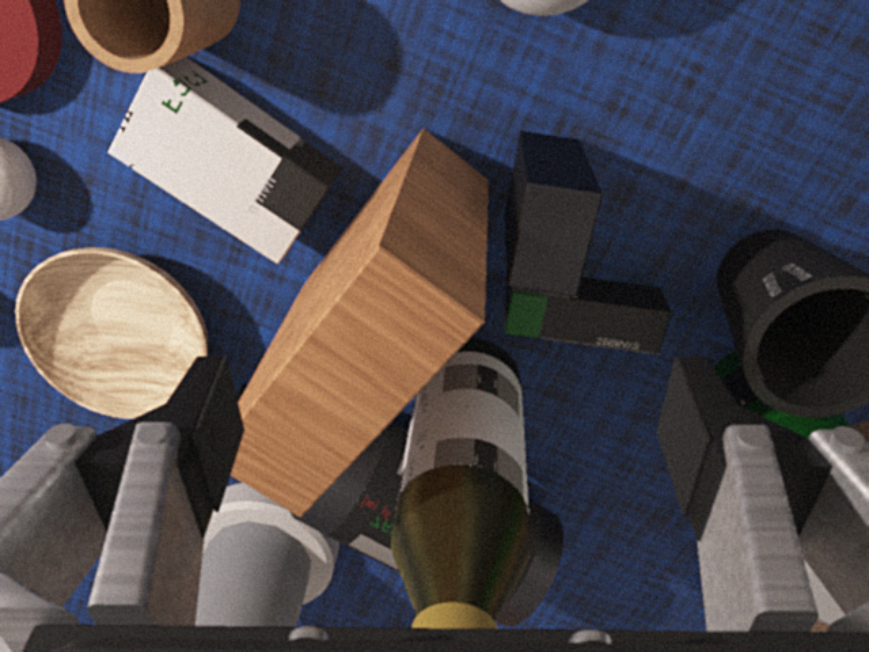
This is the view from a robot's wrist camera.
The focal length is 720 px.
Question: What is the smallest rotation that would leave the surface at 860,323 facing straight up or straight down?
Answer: 83 degrees

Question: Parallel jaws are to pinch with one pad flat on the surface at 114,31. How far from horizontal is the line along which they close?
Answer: 1 degree

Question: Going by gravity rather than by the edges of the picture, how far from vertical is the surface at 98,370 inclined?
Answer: 57 degrees

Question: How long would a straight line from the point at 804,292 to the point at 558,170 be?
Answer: 10.3 cm

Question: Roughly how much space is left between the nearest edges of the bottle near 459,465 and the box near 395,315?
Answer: 3.6 cm

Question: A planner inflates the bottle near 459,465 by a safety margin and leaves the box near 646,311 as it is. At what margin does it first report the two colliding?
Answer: 2.1 cm

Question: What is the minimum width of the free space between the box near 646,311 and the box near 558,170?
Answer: 2.5 cm

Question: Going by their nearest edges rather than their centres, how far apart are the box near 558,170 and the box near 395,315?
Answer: 1.0 cm

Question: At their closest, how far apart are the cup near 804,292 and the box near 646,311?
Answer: 2.3 cm

